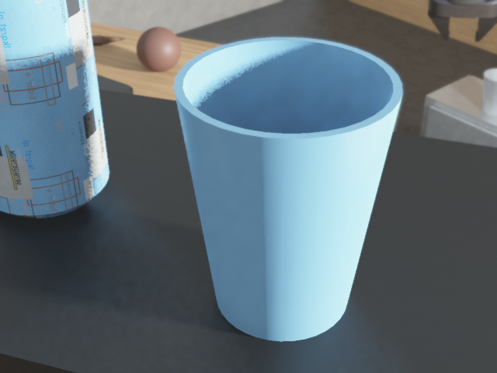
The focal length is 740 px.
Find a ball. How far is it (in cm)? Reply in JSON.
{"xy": [158, 49], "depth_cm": 64.1}
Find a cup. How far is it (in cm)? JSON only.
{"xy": [286, 184], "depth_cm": 22.6}
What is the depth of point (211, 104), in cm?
27.2
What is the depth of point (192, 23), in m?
4.067
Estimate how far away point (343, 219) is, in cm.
24.3
